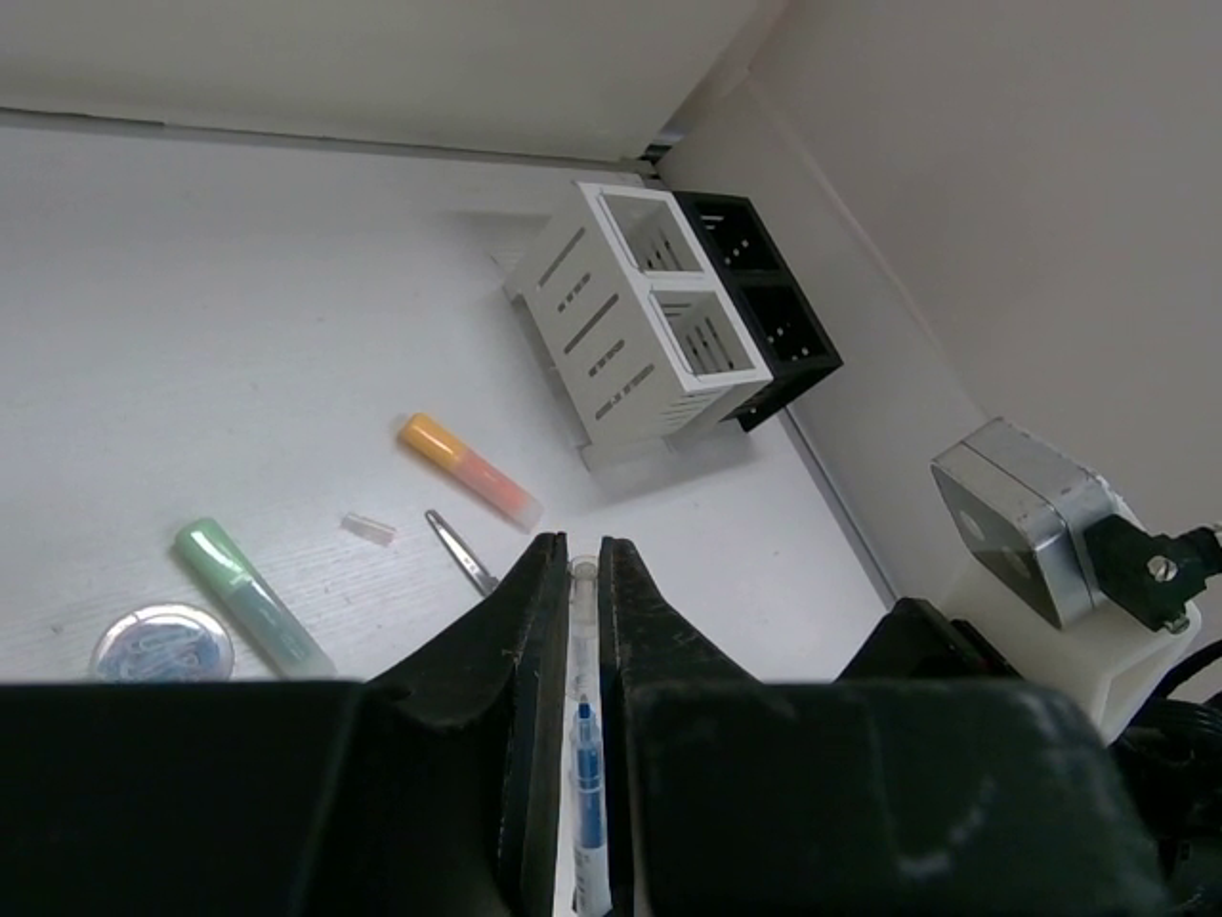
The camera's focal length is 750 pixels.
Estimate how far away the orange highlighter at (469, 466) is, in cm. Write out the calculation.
Real span ≈ 11.8 cm
Edge pixels: (407, 423), (540, 517)
Apparent span = sqrt((540 - 407)^2 + (517 - 423)^2) = 163 px
Depth = focal length * real span / apparent span = 750 * 11.8 / 163 = 54.3 cm
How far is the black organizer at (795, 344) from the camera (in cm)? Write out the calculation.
Real span ≈ 19.9 cm
Edge pixels: (739, 196), (788, 403)
Apparent span = sqrt((788 - 739)^2 + (403 - 196)^2) = 213 px
Depth = focal length * real span / apparent span = 750 * 19.9 / 213 = 70.1 cm
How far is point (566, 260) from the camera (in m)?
0.597
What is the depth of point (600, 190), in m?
0.580
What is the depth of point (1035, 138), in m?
0.657
